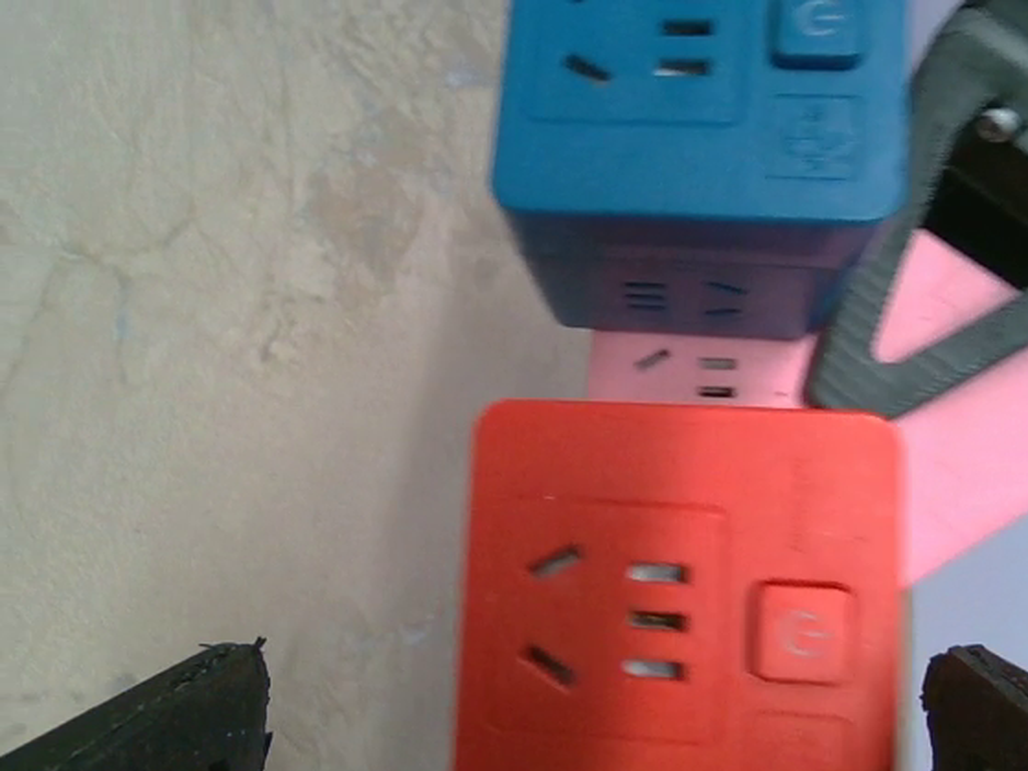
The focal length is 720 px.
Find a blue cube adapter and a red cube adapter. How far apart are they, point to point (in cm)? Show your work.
Blue cube adapter: at (701, 155), depth ≈ 10.2 cm
Red cube adapter: at (681, 667), depth ≈ 9.5 cm
Offset across the image ≈ 7.0 cm
Depth offset = 10.2 - 9.5 = 0.7 cm
Straight-line distance = √(offset across the image² + depth offset²) = √(7.0² + 0.7²) = 7.0 cm
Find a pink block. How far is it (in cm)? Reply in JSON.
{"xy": [1003, 442], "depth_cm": 14.8}
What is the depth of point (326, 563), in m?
0.228
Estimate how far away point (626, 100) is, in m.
0.104
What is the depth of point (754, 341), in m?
0.155
